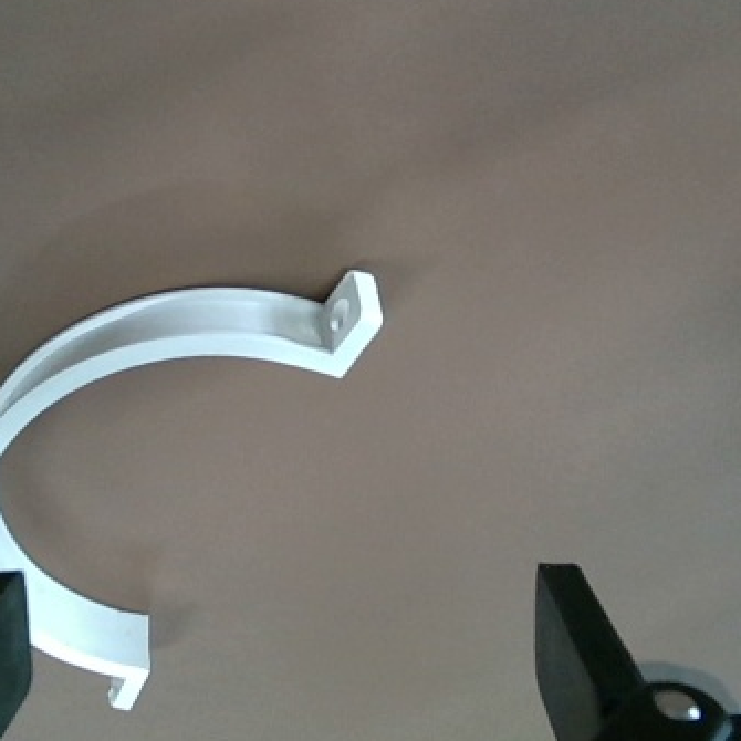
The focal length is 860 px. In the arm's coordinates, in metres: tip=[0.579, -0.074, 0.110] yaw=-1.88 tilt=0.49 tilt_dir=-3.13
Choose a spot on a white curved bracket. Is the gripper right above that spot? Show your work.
White curved bracket: at (213, 321)
Spot straight below the gripper: (240, 265)
Offset right in the picture ≈ -0.010 m
Offset up in the picture ≈ -0.008 m
Picture right, in the arm's axes = (cos(yaw), sin(yaw)) = (cos(-1.88), sin(-1.88)) = (-0.304, -0.953)
Picture up, in the arm's axes = (-sin(yaw), cos(yaw)) = (0.953, -0.304)
Move = offset right × picture right + offset up × picture up = -0.010 × (-0.304, -0.953) + (-0.008) × (0.953, -0.304) = (-0.005, 0.012) m
Goal = tip + move = (0.579, -0.074) + (-0.005, 0.012) = (0.574, -0.062) m
Length of the move = √((-0.005)² + 0.012²) = 0.013 m
Lined up (within 0.02 m)? 0.013 < 0.02, so yes
